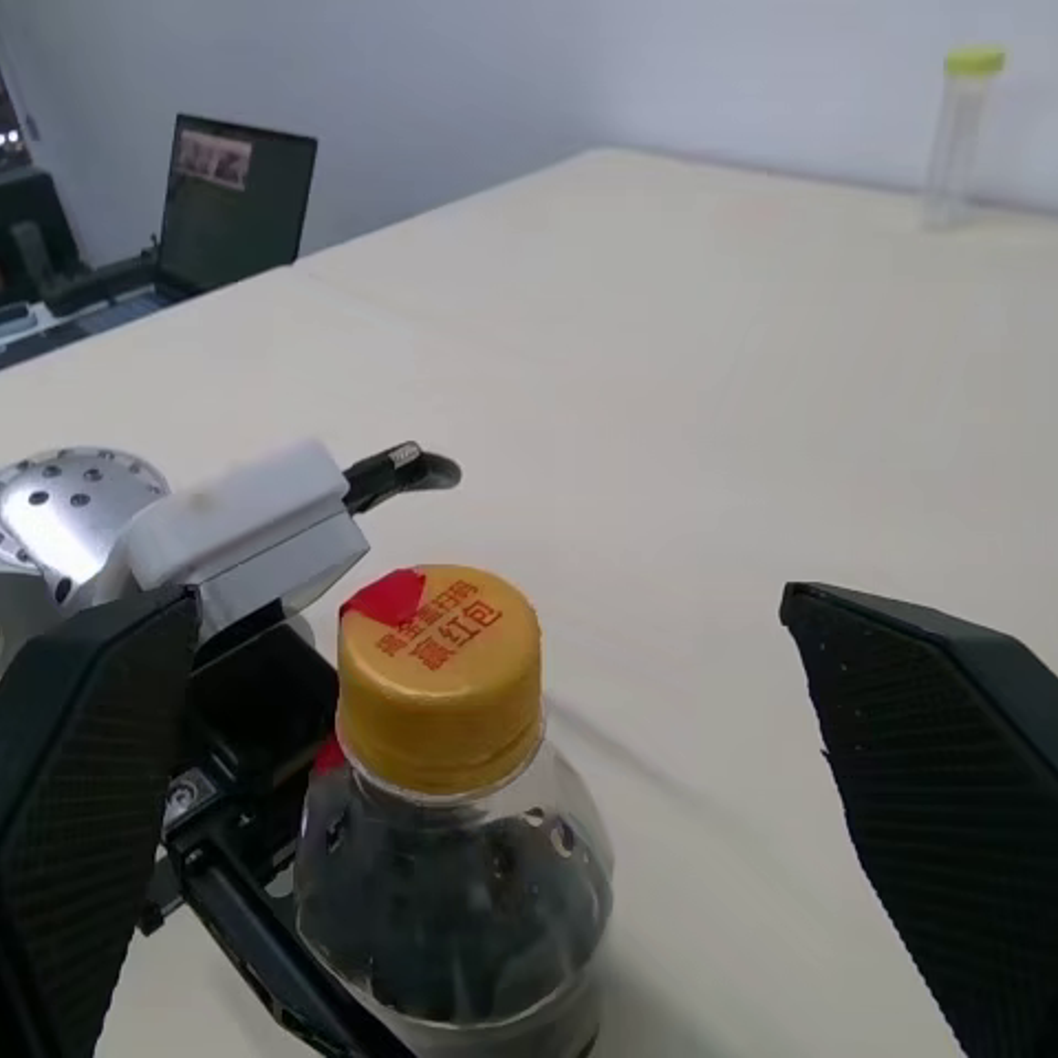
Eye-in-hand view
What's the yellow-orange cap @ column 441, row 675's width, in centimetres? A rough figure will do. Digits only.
3
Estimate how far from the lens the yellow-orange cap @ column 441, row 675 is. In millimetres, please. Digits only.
112
